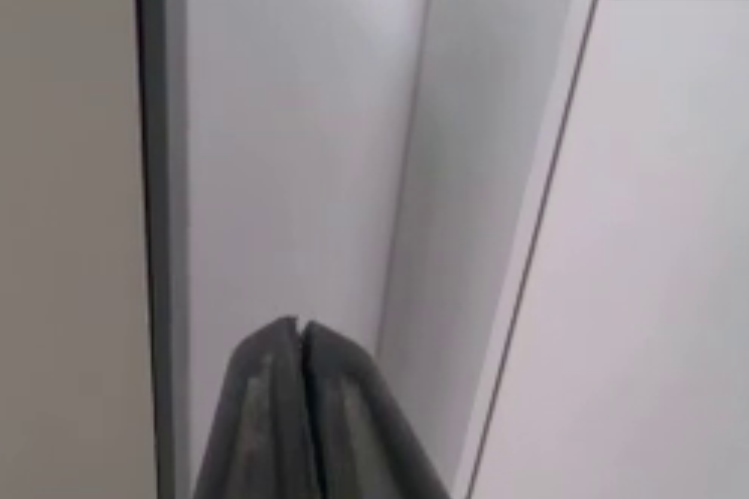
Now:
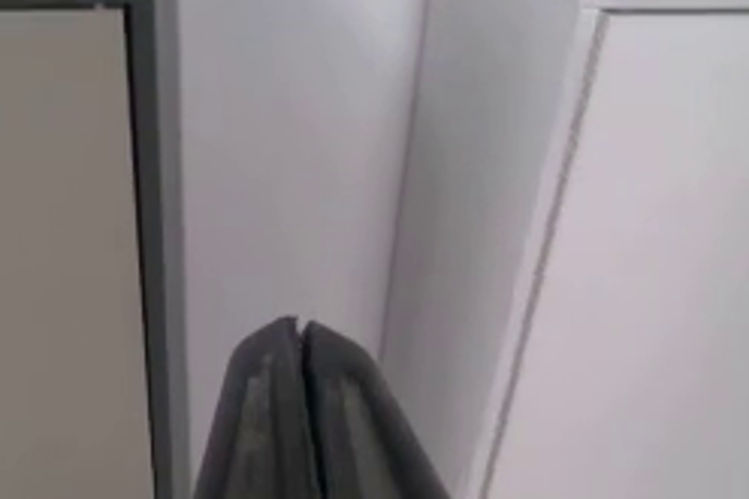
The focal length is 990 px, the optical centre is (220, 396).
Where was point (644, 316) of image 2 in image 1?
[634, 291]
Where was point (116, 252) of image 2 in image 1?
[123, 221]
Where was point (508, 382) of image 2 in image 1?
[501, 355]
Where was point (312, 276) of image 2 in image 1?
[313, 259]
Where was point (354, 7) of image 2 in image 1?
out of view
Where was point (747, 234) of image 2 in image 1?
[734, 213]
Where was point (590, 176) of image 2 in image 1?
[582, 154]
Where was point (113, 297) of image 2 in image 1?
[119, 266]
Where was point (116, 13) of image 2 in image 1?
out of view
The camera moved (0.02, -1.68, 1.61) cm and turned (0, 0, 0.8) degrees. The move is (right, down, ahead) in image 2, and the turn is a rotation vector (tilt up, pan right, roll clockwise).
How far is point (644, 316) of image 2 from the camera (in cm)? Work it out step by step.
In image 1: (634, 291)
Lens distortion: small
Without the rotation = (634, 291) rotated by (0, 0, -0.8) degrees = (632, 285)
Shift in y = 285 - 316 = -31 px
Pixels from centre = 285 - 396 = -111 px
Depth = (focal length · move down - pixels from centre · move ahead) / shift = (990 · (-1.68) - (-111) · 1.61) / (-31) = (-1663.2 - (-178.71)) / (-31) = -1484.49 / (-31) = 47.9 cm
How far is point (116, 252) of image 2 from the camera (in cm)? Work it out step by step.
In image 1: (123, 221)
Lens distortion: small
Without the rotation = (123, 221) rotated by (0, 0, -0.8) degrees = (121, 222)
Shift in y = 222 - 252 = -30 px
Pixels from centre = 222 - 396 = -174 px
Depth = (focal length · move down - pixels from centre · move ahead) / shift = (990 · (-1.68) - (-174) · 1.61) / (-30) = (-1663.2 - (-280.14)) / (-30) = -1383.06 / (-30) = 46.1 cm
